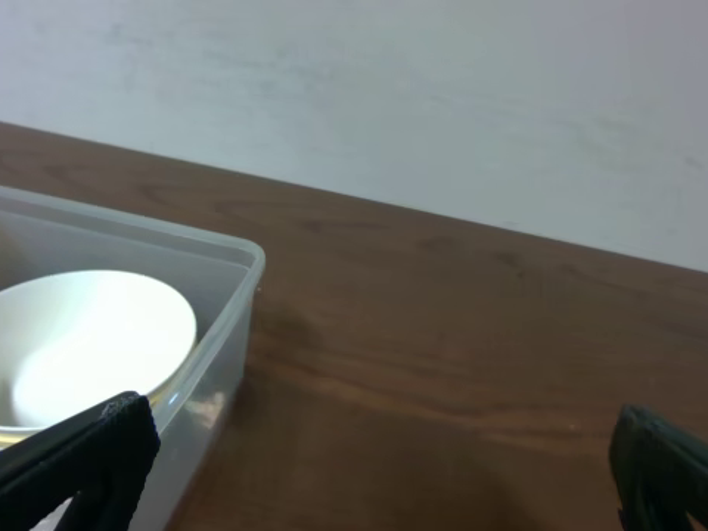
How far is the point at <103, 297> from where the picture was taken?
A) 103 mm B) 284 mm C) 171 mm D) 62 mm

B

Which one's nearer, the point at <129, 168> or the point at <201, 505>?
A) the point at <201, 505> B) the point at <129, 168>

A

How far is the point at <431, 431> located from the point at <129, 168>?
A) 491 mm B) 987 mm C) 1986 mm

A

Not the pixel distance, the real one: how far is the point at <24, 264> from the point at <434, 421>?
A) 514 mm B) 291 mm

B

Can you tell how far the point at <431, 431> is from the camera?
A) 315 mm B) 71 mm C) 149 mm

A

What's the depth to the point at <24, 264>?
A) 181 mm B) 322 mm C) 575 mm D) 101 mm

B

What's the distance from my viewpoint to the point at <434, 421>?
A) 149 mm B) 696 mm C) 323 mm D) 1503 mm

C

